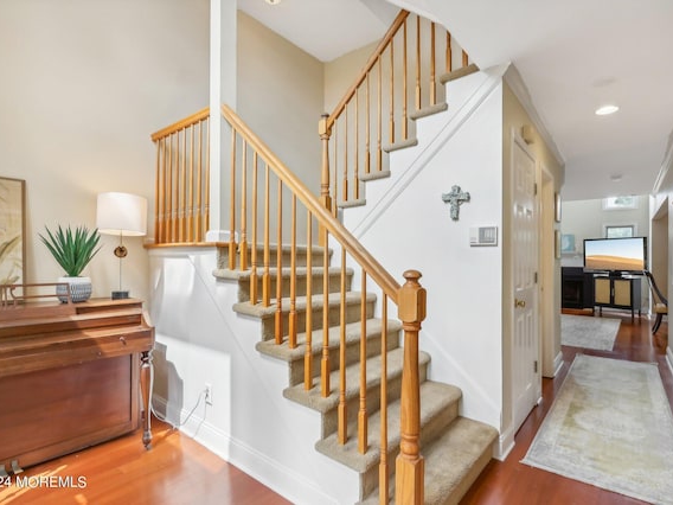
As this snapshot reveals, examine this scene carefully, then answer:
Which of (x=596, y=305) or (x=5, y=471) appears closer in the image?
(x=5, y=471)

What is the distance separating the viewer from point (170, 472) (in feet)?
6.67

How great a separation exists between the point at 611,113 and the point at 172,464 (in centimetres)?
403

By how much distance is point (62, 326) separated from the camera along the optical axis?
2068mm

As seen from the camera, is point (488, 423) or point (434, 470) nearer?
point (434, 470)

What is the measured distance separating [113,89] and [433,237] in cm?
271

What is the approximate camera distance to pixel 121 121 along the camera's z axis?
2.86m

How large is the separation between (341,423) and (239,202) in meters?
2.50

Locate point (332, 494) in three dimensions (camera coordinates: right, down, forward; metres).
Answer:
(-0.02, 1.12, 1.63)

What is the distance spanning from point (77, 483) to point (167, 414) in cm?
73

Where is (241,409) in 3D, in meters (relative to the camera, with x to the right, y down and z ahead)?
(-0.56, 0.92, 2.08)

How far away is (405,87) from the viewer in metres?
2.59

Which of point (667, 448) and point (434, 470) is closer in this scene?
point (434, 470)

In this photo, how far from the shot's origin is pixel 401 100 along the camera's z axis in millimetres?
3745

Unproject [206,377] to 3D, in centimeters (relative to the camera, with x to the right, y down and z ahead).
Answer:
(-85, 82, 233)

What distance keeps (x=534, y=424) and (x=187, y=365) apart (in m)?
2.56

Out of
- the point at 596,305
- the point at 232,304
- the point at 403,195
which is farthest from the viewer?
the point at 596,305

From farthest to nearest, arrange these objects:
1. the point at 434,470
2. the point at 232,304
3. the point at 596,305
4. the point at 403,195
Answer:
the point at 596,305 → the point at 403,195 → the point at 232,304 → the point at 434,470

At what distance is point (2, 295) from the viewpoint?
2.21 metres

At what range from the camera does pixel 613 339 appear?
5229 mm

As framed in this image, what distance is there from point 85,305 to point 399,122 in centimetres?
320

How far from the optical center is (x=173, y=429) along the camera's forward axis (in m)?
2.53

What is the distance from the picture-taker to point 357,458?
152cm
